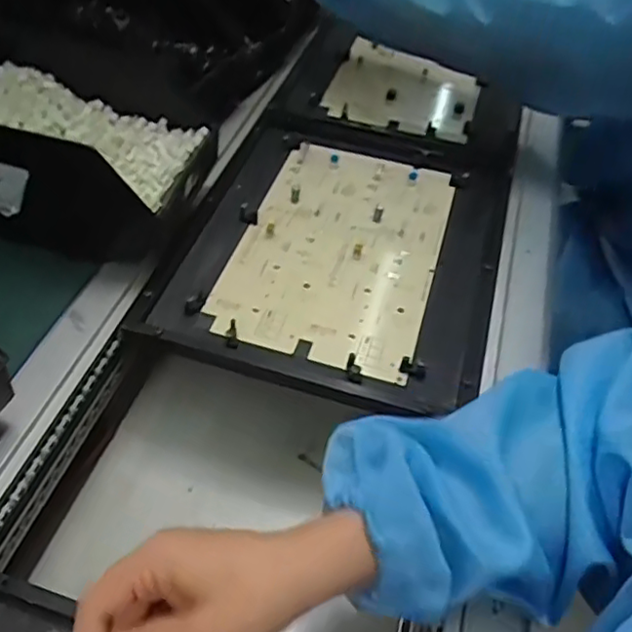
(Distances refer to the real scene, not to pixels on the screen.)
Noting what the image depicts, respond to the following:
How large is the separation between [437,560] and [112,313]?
0.999 feet

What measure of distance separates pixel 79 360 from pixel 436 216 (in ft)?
1.16

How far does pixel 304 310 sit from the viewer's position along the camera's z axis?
52.9cm

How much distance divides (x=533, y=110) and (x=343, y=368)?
1.210 feet

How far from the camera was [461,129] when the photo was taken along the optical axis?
736mm

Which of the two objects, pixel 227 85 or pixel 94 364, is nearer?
pixel 94 364

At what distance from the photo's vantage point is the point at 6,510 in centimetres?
38.8

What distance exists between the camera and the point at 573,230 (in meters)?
0.83

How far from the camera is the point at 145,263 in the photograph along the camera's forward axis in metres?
0.51

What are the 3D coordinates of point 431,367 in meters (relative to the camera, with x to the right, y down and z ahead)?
(0.088, 0.040, 0.499)

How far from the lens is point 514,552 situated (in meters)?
0.32

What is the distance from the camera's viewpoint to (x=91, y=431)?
0.48 metres

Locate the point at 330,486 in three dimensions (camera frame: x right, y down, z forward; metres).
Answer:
(0.008, 0.097, 0.361)

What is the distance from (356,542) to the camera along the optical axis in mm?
312

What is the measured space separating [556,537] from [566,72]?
0.38 meters

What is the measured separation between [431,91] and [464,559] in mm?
609

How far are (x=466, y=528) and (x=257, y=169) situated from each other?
17.29 inches

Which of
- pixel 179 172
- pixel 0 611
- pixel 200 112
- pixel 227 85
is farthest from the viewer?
pixel 227 85

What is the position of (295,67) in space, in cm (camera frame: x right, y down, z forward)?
(-2.5, -27.2, 72.4)

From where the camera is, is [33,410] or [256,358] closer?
[33,410]

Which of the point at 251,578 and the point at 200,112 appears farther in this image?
the point at 200,112

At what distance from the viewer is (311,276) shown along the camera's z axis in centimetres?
55.8

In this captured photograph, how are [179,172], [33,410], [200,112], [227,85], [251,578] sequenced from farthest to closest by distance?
[227,85] → [200,112] → [179,172] → [33,410] → [251,578]
